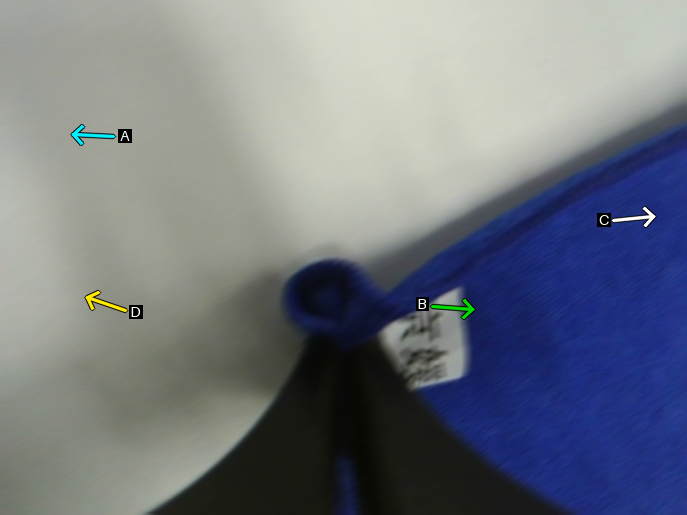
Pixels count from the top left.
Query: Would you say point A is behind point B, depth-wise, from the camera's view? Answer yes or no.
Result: No
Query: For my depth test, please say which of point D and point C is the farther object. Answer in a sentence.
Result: The farther one is point C.
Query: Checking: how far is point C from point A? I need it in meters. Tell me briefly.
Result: About 0.149 metres, straight-line.
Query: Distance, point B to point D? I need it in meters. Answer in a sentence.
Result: I get 0.091 metres.
